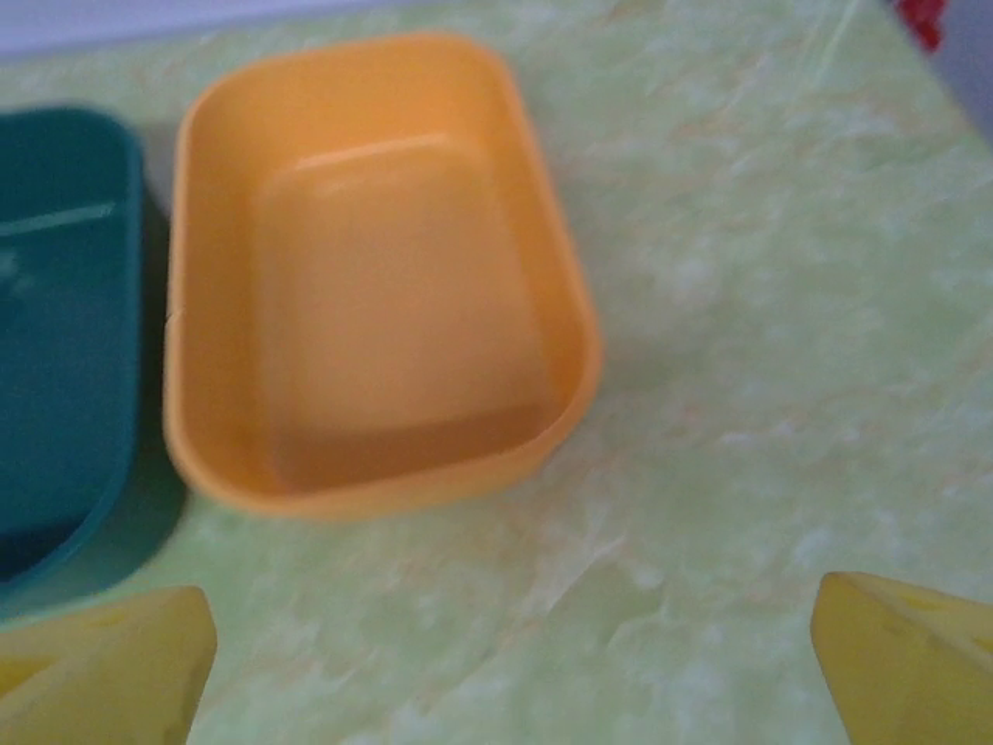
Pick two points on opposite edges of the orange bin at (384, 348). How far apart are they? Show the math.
True size: about 16.3 cm
Edges: (172, 313), (570, 241)
Apparent size = sqrt((570 - 172)^2 + (313 - 241)^2) = 404 px
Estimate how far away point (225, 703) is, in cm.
23.5
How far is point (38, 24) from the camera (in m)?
0.44
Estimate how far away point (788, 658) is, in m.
0.23
